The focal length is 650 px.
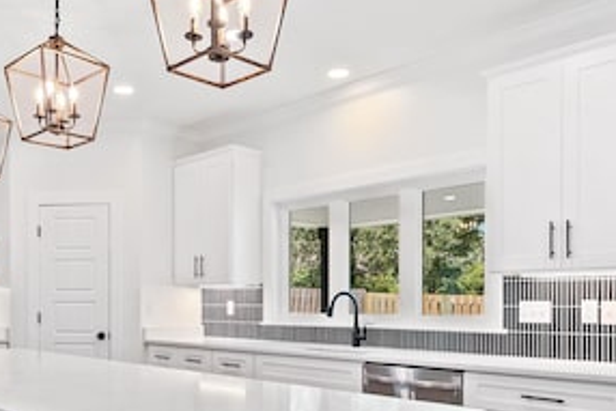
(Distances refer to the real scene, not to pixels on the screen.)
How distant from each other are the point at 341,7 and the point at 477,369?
1917 mm

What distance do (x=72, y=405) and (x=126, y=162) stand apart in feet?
12.6

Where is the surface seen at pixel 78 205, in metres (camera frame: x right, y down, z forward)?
(-1.92, 0.00, 5.30)

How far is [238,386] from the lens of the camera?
7.29 feet

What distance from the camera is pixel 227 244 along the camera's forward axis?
4.91 meters

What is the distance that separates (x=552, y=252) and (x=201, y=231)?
2.71m

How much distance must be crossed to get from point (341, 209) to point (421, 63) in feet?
3.65

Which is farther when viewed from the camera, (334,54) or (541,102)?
(334,54)

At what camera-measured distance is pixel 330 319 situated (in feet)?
15.3

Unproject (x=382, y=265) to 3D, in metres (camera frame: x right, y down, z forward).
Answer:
(0.48, 0.43, 4.50)

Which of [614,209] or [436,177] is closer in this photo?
[614,209]

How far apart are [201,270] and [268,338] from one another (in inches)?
29.9

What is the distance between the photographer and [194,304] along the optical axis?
554 cm

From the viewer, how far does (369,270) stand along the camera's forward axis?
15.0ft

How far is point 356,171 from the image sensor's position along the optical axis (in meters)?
4.55

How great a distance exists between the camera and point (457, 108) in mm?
4095

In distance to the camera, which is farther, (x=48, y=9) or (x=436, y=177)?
(x=436, y=177)

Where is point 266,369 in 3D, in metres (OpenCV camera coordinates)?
(-0.28, 1.06, 4.11)

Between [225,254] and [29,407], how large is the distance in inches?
127

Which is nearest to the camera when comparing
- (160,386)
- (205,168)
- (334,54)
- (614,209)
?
(160,386)

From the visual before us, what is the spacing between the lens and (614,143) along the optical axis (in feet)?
10.6

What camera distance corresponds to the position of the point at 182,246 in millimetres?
5285

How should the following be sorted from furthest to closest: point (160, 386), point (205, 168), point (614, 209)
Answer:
point (205, 168)
point (614, 209)
point (160, 386)
